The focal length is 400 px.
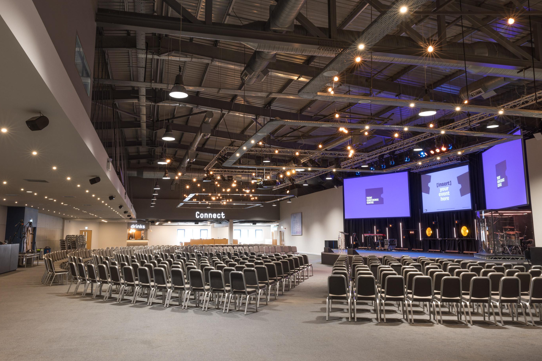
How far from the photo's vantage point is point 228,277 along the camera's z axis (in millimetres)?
9482

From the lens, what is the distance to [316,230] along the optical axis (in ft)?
101

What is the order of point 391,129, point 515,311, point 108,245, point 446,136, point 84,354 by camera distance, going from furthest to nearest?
point 108,245, point 446,136, point 391,129, point 515,311, point 84,354

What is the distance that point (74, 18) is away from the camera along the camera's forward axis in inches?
231

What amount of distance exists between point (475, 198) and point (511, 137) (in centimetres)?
633

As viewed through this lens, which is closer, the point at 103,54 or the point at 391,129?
the point at 103,54

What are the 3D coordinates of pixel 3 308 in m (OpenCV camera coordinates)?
(-5.68, 2.72, 8.24)

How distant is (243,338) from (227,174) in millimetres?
19277

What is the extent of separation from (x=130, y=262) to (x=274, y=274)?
4022 millimetres

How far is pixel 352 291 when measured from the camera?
24.8 feet

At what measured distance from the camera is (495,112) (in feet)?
33.1

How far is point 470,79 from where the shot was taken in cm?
1204

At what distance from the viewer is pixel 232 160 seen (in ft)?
50.1

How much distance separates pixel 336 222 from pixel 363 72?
1733 centimetres

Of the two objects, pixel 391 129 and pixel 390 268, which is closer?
pixel 390 268

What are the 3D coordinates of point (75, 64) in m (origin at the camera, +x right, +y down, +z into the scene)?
(-3.27, -1.93, 6.39)

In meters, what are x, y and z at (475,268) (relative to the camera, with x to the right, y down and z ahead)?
(4.75, 2.05, 9.49)

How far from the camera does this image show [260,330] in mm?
6451

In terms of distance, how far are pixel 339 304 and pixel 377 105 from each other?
8415 millimetres

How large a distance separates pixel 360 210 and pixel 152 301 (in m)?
17.7

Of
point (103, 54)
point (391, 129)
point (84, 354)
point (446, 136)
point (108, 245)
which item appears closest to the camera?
point (84, 354)

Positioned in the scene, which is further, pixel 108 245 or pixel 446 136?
pixel 108 245

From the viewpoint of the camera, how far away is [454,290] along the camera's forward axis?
728cm
